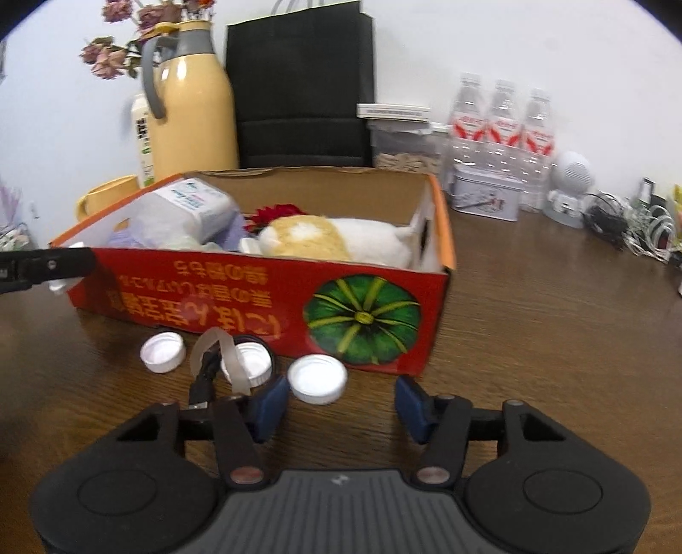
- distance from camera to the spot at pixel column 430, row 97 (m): 0.46
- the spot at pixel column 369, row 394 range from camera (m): 0.17
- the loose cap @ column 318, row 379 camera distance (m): 0.16
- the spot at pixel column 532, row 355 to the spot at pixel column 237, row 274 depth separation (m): 0.03
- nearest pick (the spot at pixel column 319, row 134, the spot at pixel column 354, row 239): spot at pixel column 354, row 239
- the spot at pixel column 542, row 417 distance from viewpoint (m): 0.07
